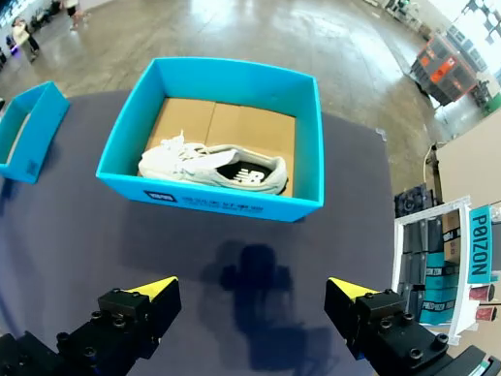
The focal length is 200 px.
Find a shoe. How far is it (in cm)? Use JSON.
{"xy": [180, 165], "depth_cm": 32.7}
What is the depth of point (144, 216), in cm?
39.1
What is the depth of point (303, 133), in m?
0.412
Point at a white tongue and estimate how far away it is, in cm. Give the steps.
Pixel: (215, 160)
Endpoints: (186, 166), (237, 155)
Apparent size = √((237 − 186)² + (166 − 155)²) = 52 px
True size ≈ 8.5 cm
Depth = focal length × true size ÷ apparent size = 200 × 8.5 ÷ 52 = 32.7 cm
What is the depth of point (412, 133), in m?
1.739
